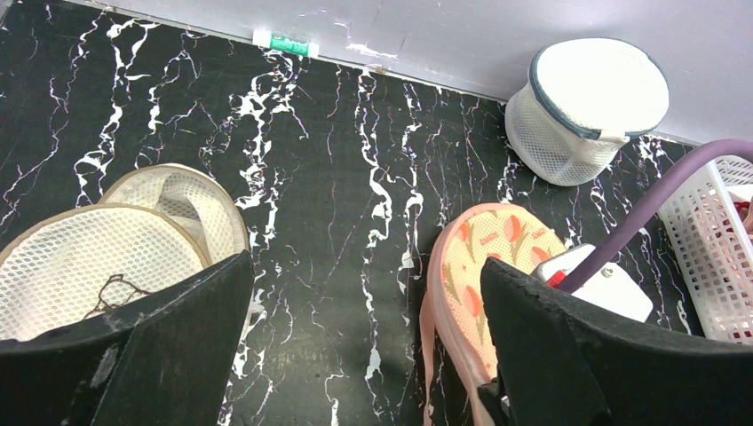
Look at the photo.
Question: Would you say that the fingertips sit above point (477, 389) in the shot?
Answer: yes

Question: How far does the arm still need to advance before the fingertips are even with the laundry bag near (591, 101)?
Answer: 29.3 cm

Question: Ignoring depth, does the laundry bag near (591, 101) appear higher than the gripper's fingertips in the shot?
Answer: yes

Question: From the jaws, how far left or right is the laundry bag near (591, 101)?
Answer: 24.9 cm to the right

